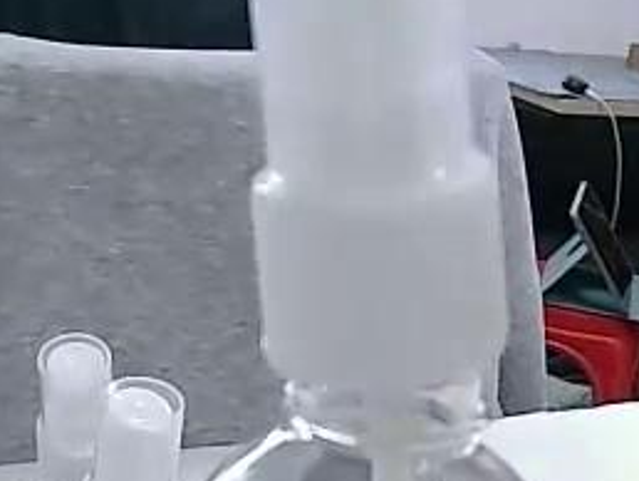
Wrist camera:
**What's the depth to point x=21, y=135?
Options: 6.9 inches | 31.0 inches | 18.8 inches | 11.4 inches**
18.8 inches

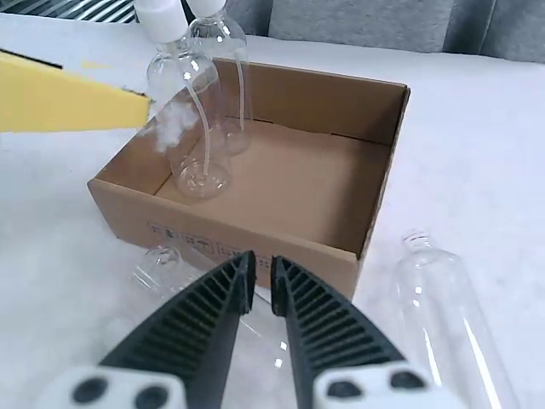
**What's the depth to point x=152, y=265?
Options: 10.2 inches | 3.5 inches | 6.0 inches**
10.2 inches

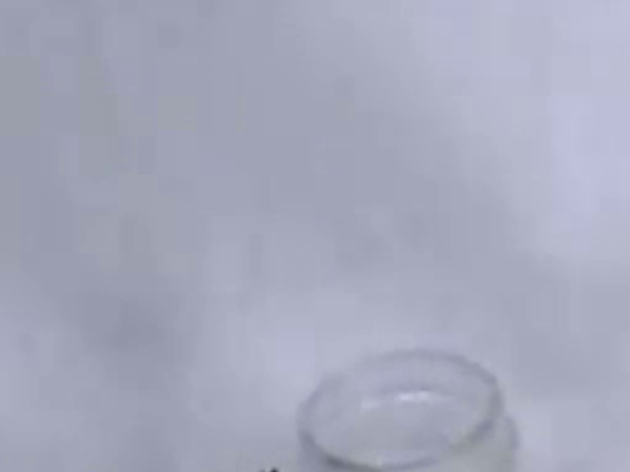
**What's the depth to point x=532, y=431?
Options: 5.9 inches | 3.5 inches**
5.9 inches

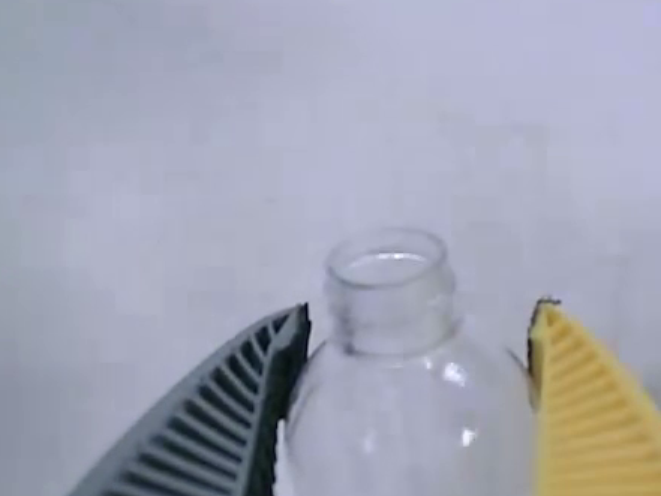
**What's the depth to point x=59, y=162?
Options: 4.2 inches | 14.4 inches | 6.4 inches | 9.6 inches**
9.6 inches

